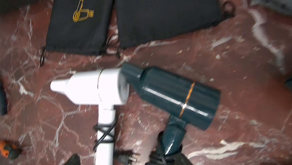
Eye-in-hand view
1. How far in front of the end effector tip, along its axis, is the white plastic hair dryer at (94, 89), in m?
0.165 m ahead.
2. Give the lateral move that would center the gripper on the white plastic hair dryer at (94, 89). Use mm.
62 mm to the left to line up with the white plastic hair dryer at (94, 89).
